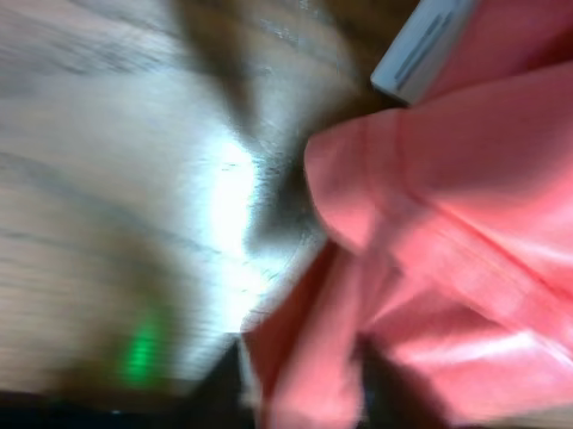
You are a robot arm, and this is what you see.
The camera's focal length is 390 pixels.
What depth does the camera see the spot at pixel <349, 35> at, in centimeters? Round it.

About 10 centimeters.

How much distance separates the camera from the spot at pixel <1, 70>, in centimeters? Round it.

Roughly 10 centimeters from the viewpoint.

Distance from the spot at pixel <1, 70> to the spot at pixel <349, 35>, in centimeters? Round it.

~9 centimeters

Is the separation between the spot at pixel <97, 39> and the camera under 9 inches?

yep

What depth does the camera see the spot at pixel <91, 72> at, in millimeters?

About 100 millimeters.

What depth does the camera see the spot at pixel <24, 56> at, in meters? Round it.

0.10 meters, roughly.

